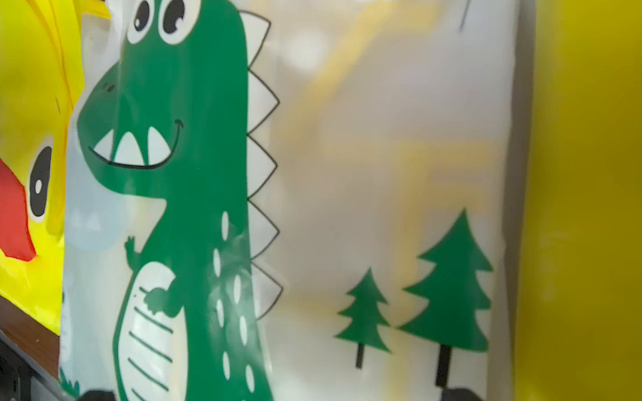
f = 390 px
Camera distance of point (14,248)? ~27.8 centimetres
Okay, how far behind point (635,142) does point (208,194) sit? ~2.6 centimetres
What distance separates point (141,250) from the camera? ~15.4 centimetres
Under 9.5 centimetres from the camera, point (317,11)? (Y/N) N
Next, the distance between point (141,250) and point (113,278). ~2.6 centimetres
